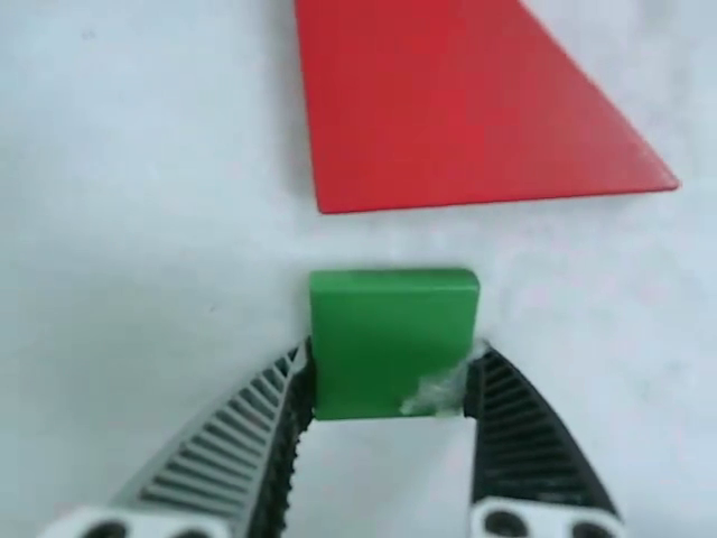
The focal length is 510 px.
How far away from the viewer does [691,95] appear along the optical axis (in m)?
0.102

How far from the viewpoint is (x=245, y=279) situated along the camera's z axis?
0.122 meters

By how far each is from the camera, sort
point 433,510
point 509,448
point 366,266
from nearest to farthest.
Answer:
point 509,448 < point 366,266 < point 433,510

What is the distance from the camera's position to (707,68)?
3.93 inches

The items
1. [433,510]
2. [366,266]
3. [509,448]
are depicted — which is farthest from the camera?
[433,510]

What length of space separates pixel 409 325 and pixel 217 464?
0.054 m

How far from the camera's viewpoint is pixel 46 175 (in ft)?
0.357

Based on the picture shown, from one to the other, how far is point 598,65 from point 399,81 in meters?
0.039

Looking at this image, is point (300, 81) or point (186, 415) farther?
point (186, 415)

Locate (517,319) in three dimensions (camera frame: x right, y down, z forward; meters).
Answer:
(0.042, 0.014, 0.126)

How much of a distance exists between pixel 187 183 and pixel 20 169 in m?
0.034

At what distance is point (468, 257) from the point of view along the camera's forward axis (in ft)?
0.392

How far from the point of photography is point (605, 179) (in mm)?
104

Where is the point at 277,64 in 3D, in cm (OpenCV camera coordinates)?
(-1.4, -3.9, 10.0)

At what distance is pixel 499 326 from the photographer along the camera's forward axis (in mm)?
127

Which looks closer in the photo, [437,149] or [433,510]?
[437,149]

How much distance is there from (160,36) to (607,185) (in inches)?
3.64

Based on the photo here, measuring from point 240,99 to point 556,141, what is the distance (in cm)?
6.4

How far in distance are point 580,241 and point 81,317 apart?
0.120m

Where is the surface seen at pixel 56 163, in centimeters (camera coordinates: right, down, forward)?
(-6.1, -2.1, 10.8)

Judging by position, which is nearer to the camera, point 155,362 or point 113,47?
point 113,47

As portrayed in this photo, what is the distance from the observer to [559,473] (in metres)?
0.089

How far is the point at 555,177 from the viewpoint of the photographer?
0.338 feet
